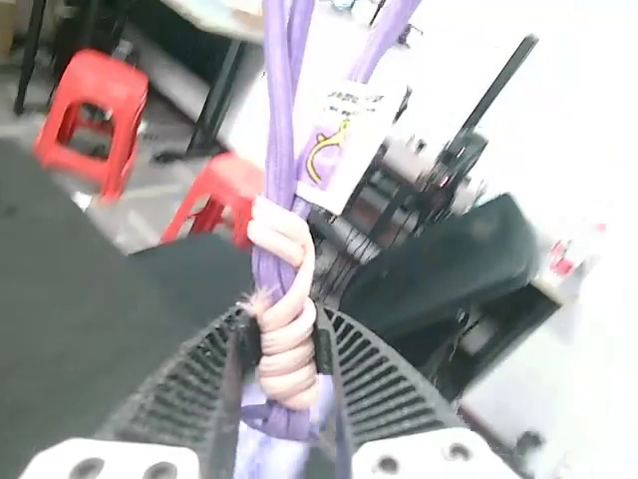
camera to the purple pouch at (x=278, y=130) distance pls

4.9 inches.

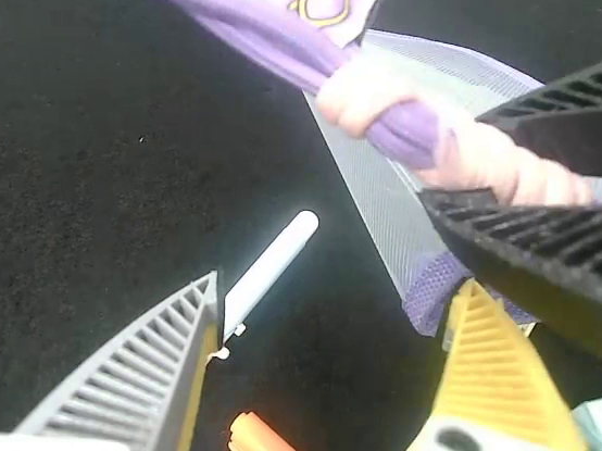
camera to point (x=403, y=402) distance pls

7.9 inches.

